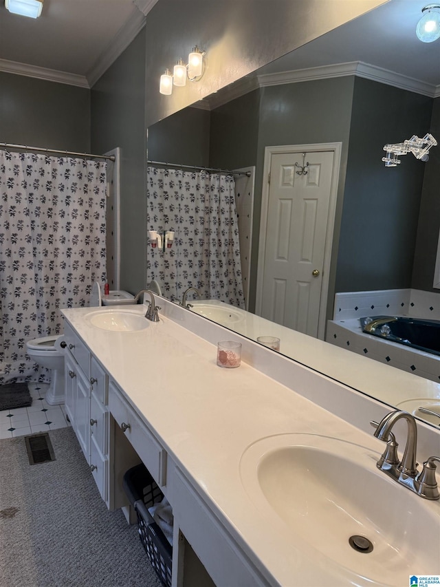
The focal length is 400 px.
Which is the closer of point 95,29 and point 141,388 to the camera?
point 141,388

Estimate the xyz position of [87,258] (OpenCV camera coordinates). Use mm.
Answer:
(-1109, -294, 3340)

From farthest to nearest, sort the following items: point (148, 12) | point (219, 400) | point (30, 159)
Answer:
point (30, 159)
point (148, 12)
point (219, 400)

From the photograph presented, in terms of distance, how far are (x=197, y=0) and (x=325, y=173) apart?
1372 millimetres

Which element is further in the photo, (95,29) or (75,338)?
(95,29)

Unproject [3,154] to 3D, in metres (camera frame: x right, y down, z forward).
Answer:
(-1.61, -1.03, 2.96)

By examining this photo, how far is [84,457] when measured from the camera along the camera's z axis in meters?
2.32

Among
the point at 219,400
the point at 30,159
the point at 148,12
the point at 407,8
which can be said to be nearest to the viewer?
the point at 407,8

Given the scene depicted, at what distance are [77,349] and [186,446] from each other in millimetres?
1214

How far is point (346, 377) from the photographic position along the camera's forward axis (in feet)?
4.04

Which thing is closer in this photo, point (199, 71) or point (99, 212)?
point (199, 71)

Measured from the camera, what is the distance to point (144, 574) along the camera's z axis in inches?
61.2

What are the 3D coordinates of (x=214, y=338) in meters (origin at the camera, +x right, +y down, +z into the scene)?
(-0.03, 0.22, 1.92)

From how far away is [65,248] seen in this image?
326 centimetres

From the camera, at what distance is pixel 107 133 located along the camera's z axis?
342 cm

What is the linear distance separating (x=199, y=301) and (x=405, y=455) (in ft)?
4.46

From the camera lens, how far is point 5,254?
10.1ft

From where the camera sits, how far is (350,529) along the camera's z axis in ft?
2.96

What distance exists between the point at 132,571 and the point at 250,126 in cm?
183

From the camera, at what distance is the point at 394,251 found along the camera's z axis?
3.67 feet

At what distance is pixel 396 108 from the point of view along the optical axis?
1.06 metres

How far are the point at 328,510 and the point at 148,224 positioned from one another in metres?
2.00

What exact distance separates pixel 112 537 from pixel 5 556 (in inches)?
16.5
